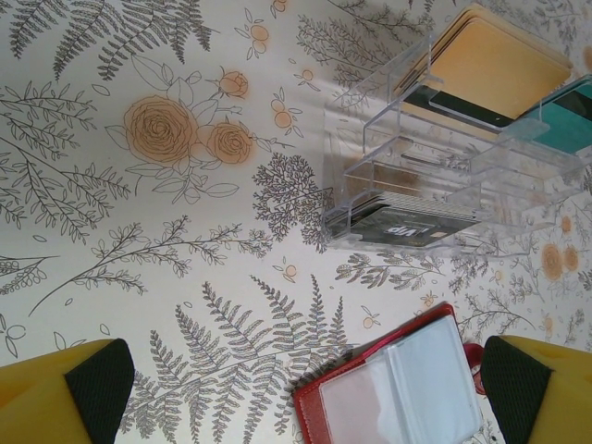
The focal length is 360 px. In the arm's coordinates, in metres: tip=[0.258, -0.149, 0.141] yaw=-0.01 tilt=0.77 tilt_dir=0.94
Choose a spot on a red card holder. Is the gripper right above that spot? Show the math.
Red card holder: at (307, 397)
Spot straight below the gripper: (193, 314)
Gap right in the image ≈ 0.071 m
Gap up in the image ≈ -0.054 m
Image right, in the arm's axes = (cos(yaw), sin(yaw)) = (cos(-0.01), sin(-0.01)) = (1.000, -0.010)
Image up, in the arm's axes = (-sin(yaw), cos(yaw)) = (0.010, 1.000)
Move = gap right · image right + gap up · image up = 0.071 · (1.000, -0.010) + (-0.054) · (0.010, 1.000) = (0.070, -0.055) m
Goal = tip + move = (0.258, -0.149) + (0.070, -0.055) = (0.328, -0.204) m
Length of the move = √(0.070² + (-0.055)²) = 0.089 m
Lined up (within 0.02 m)? 0.089 ≥ 0.02, so no
